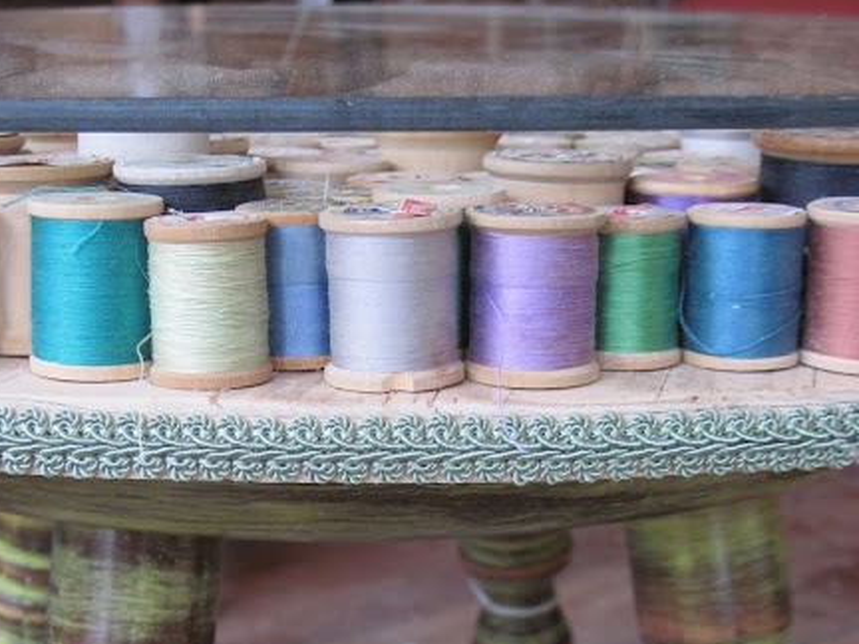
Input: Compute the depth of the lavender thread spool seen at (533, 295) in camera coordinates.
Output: 50.1cm
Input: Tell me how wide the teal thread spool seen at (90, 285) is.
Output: 2.0cm
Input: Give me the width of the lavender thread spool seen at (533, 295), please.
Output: 2.2cm
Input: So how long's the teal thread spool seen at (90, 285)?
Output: 3.4cm
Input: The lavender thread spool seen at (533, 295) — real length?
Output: 3.3cm
